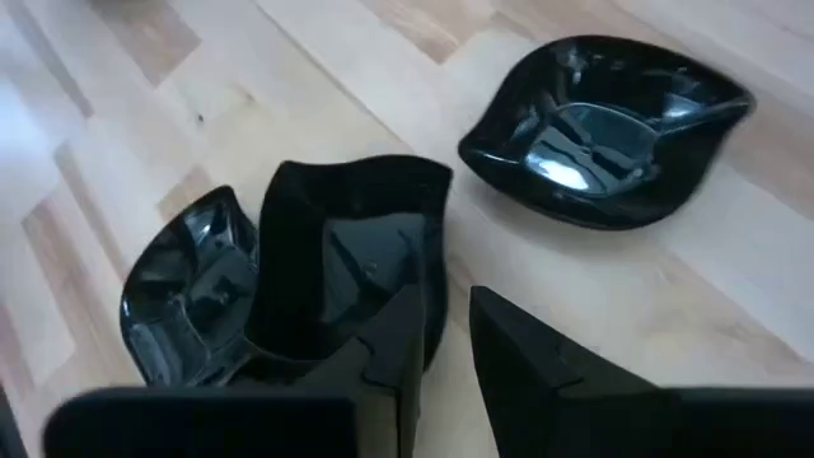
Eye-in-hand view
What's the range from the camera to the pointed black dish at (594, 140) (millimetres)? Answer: 167 mm
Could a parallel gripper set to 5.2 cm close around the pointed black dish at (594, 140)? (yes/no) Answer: No
